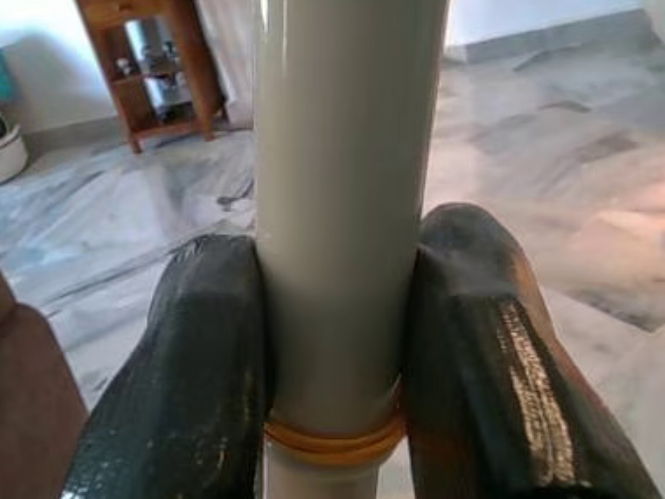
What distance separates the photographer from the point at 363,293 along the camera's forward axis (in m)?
0.08

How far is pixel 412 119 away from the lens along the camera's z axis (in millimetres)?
77

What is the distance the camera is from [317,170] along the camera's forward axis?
7.7cm

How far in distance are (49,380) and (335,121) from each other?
36.19 inches

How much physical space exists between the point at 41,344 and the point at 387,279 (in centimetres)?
89.1

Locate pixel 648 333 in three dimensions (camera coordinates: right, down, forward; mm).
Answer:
(534, 142, 1252)

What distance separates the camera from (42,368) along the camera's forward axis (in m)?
0.88

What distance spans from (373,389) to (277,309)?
0.02 metres

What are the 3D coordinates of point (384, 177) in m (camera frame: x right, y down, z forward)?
(0.006, -0.008, 0.078)

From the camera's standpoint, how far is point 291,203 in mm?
80

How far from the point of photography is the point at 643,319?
1283 millimetres

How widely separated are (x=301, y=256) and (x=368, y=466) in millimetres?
35

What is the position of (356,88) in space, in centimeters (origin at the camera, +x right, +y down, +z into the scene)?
(0.2, -1.6, 7.2)

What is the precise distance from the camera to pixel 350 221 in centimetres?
8.0

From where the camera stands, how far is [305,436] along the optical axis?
0.312 feet

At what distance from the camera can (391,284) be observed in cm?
8.6
